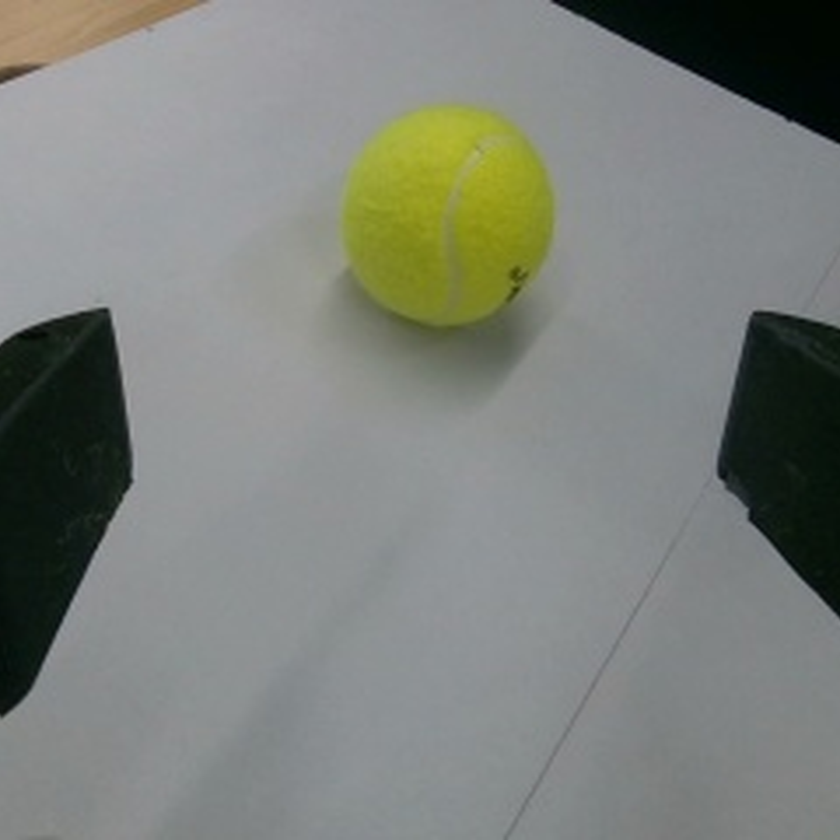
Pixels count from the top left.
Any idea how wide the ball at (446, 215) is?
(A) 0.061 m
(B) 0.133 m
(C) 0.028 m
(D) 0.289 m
A
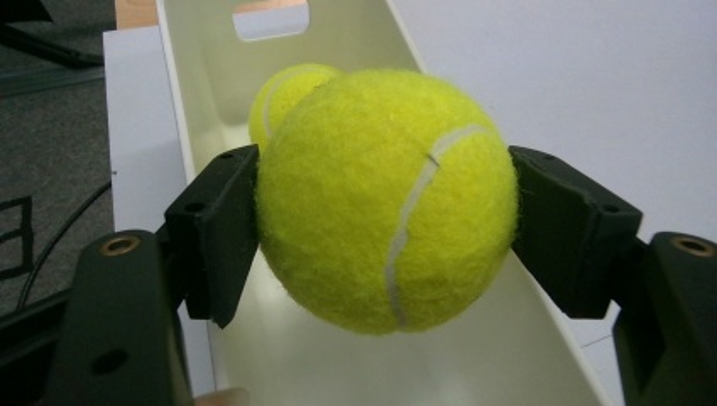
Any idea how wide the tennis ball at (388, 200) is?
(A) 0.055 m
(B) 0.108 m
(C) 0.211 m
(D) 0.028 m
A
